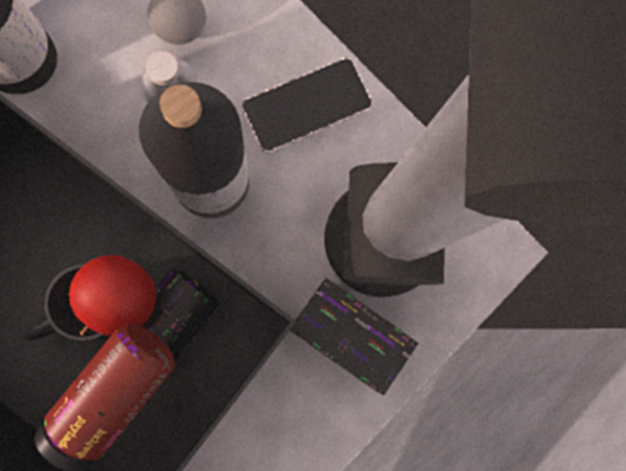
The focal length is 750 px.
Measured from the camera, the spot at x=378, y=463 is 54.6 in away.
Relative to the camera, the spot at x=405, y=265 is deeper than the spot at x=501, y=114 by 17.8 in.
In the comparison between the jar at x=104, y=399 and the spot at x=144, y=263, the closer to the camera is the jar at x=104, y=399.
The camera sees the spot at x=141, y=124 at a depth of 25.9 in.
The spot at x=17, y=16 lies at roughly 30.2 in from the camera.
